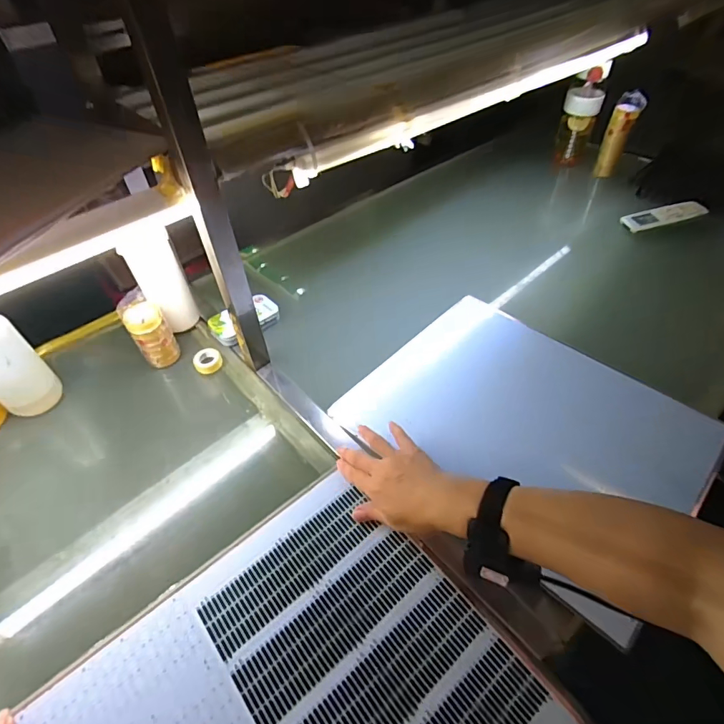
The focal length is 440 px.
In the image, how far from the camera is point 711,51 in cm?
135.2

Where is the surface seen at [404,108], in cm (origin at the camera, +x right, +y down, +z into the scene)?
(5.6, -33.2, 57.9)

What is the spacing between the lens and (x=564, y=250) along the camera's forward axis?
118.9cm

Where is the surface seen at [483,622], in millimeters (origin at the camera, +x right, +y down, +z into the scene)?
(121, 259, 440)

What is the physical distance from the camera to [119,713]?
1.305 feet

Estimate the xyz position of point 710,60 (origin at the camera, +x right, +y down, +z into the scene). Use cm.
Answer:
(107.2, -92.9, 136.2)

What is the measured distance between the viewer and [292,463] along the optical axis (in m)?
0.569

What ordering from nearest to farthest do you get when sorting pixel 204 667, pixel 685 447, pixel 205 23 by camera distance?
pixel 204 667 < pixel 685 447 < pixel 205 23

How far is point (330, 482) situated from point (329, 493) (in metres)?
0.014

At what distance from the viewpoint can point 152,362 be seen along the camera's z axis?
0.664 metres

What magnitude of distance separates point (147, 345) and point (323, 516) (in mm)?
356

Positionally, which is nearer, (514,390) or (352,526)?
(352,526)

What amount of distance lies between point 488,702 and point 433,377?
0.565 metres

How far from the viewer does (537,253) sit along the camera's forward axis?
1.231 m

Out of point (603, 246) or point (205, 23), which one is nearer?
point (205, 23)

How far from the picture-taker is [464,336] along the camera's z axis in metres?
0.849

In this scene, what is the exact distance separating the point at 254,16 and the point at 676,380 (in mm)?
1265

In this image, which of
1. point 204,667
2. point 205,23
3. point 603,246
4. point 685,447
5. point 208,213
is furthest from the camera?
point 603,246

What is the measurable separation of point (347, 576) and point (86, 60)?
0.710m

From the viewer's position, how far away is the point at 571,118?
3.158 ft

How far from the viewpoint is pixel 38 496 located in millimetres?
578

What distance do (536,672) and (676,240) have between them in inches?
37.41

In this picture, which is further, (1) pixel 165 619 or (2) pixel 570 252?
(2) pixel 570 252
